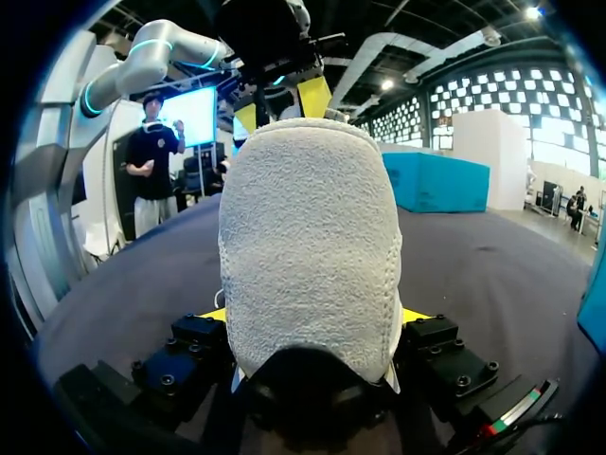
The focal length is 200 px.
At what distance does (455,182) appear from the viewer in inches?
15.71

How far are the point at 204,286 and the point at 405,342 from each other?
18.8cm

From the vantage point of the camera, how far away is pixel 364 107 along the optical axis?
6025 mm

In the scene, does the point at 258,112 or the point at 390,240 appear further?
the point at 258,112

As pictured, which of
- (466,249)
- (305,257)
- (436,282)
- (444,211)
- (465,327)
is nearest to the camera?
(305,257)

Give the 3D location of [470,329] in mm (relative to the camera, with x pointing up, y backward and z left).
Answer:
(-75, -106, -119)

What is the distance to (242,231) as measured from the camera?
0.061m

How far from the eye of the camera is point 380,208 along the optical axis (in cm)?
6.1

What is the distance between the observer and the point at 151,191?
1.103m

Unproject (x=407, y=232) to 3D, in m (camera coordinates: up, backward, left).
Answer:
(0.000, -0.307, -0.152)

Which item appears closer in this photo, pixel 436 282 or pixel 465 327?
pixel 465 327

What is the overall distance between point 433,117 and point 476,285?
6548 mm

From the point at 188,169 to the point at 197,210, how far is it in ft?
11.173

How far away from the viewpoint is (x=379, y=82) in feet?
15.846

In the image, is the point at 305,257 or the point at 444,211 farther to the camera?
the point at 444,211

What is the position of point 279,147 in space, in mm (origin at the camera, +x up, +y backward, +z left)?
(28, -61, 12)

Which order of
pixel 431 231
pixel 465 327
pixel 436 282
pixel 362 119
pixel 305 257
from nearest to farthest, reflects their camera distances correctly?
1. pixel 305 257
2. pixel 465 327
3. pixel 436 282
4. pixel 431 231
5. pixel 362 119

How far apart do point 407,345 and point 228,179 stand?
3.80 inches

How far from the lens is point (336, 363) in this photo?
4.8 centimetres

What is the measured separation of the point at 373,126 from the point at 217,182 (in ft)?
18.879

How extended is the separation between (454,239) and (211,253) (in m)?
0.374

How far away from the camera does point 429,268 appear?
19.8 cm

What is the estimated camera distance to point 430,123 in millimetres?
4686
